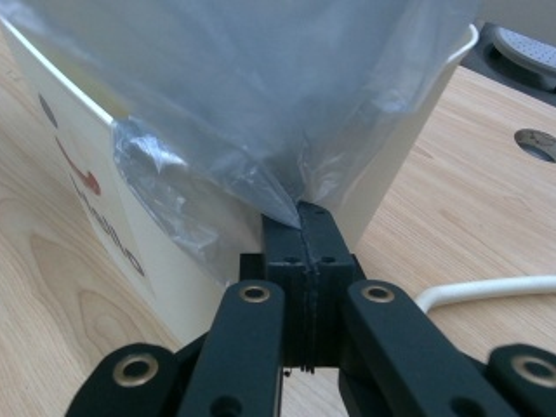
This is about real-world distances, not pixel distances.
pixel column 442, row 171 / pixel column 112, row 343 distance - 278 mm
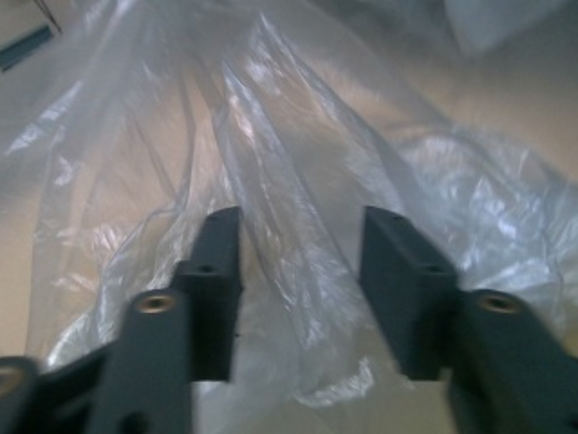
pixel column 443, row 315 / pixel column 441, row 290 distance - 4 mm
